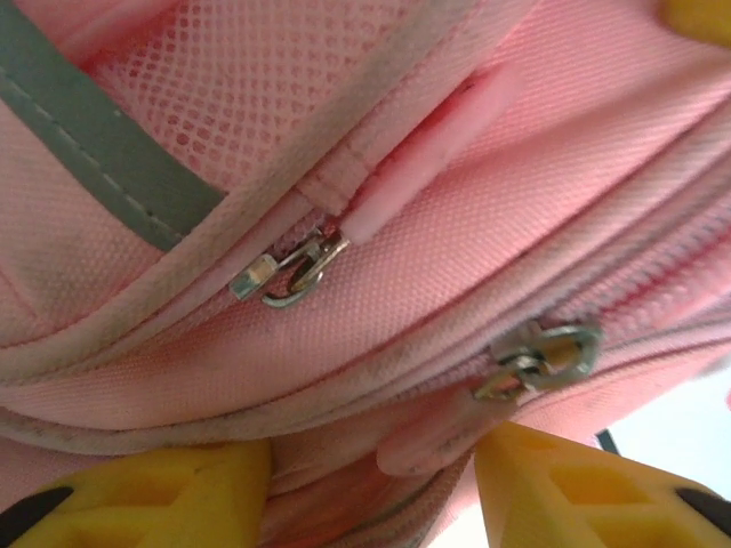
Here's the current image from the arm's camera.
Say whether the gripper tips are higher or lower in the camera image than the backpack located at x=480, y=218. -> Lower.
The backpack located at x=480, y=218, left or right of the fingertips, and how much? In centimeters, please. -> Right: 1.6 centimeters.
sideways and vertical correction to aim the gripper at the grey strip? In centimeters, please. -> Left: 4.1 centimeters; up: 6.0 centimeters.
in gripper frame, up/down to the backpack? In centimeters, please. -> Up: 5.0 centimeters.
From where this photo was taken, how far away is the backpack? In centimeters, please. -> 6.6 centimeters.
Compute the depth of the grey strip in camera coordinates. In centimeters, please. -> 6.8 centimeters.
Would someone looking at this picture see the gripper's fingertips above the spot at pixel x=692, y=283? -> No.
